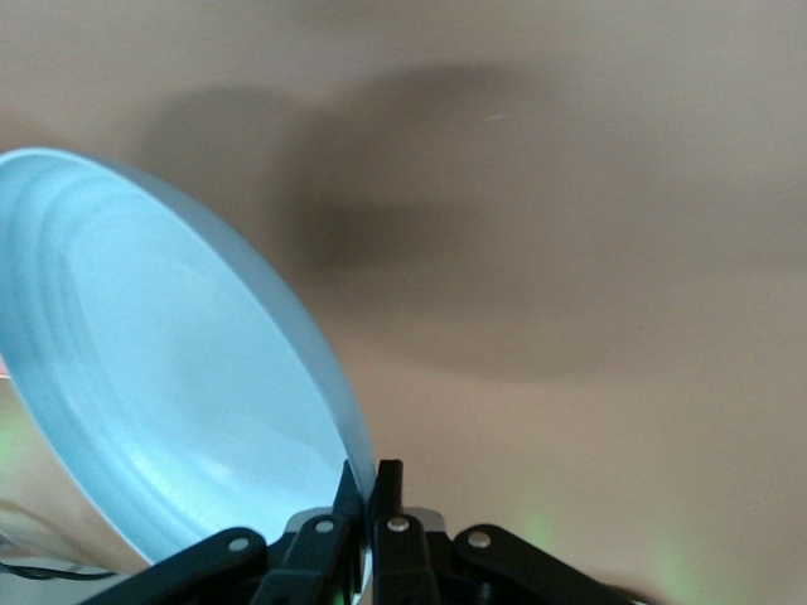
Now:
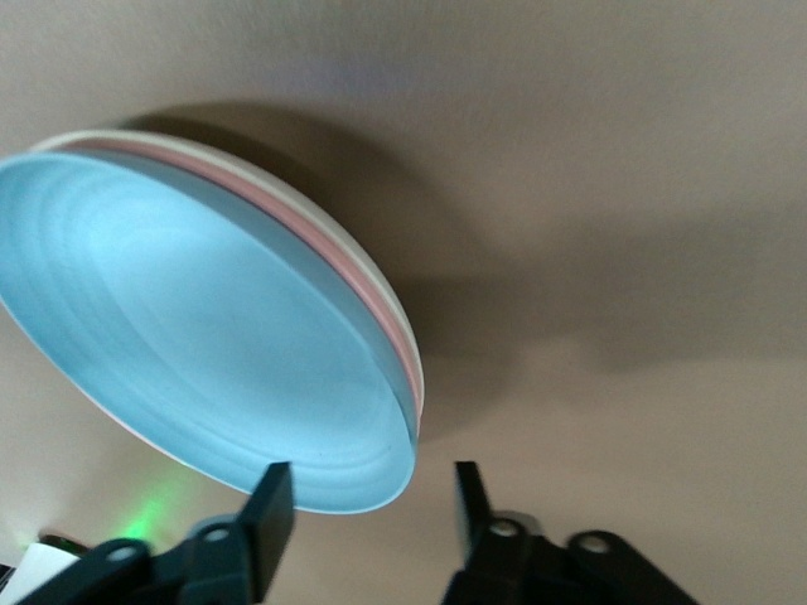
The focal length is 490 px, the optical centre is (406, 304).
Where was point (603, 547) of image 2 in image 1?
on the gripper
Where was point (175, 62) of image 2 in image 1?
out of view
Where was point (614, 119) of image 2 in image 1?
[119, 143]
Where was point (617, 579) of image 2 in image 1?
on the gripper
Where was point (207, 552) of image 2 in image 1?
on the gripper
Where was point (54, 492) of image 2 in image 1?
out of view
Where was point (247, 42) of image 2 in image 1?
out of view
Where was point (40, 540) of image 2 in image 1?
out of view
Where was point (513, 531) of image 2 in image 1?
on the gripper
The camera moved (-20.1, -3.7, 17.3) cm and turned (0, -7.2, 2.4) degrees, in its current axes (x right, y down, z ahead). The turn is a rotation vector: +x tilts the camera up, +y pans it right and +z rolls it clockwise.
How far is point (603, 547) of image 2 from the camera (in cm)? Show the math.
Match in image 1: it moves with the camera, so can't triangulate
Depth by eye ≈ 10.3 cm
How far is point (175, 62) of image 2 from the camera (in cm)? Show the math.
Match in image 1: out of view, so can't triangulate
Depth by eye ≈ 16.8 cm
